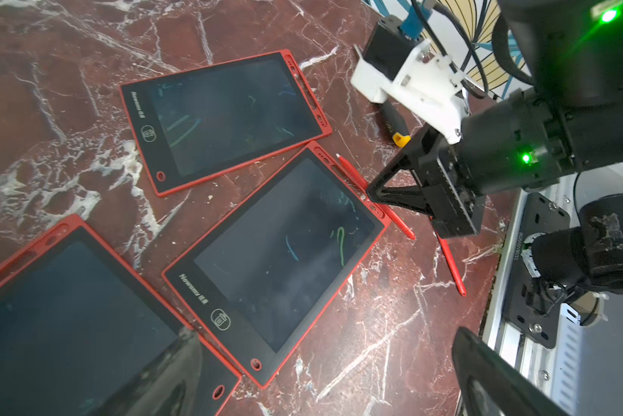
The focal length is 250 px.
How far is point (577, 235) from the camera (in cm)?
29.9
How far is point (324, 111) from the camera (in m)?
0.365
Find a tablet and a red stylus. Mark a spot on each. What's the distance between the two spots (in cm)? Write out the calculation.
Tablet: pixel (219, 117), depth ~ 32.0 cm
Red stylus: pixel (348, 166), depth ~ 34.2 cm
Gap across the image ~ 17.3 cm
Depth gap = 34.2 - 32.0 = 2.2 cm
Straight-line distance = sqrt(gap across the image**2 + depth gap**2) = sqrt(17.3**2 + 2.2**2) = 17.4 cm
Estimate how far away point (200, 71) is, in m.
0.336
